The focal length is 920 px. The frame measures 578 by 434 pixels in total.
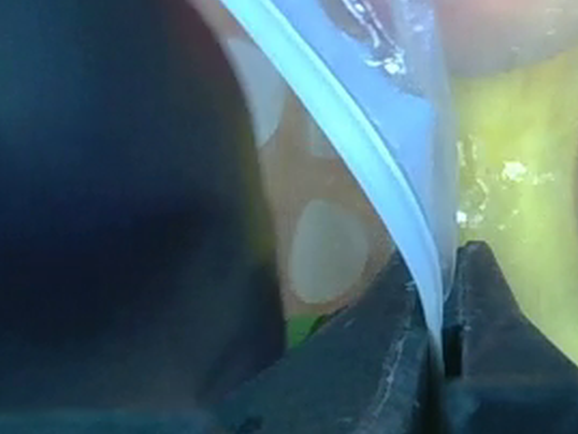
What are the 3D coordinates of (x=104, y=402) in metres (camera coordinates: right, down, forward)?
(-0.022, 0.023, 0.126)

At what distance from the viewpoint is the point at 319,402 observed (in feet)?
0.275

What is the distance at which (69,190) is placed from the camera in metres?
0.115

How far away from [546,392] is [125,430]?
0.016 meters

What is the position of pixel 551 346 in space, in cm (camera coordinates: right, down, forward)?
(2.7, 1.4, 9.4)

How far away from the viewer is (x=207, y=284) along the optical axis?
13.0 cm

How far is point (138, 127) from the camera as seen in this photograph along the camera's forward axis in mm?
118

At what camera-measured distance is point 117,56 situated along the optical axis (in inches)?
4.61

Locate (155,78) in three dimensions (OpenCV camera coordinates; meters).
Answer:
(-0.016, -0.018, 0.120)

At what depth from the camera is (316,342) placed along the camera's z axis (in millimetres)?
101

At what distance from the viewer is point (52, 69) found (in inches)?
4.44

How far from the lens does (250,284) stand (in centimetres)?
13.9

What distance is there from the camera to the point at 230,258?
0.133 meters
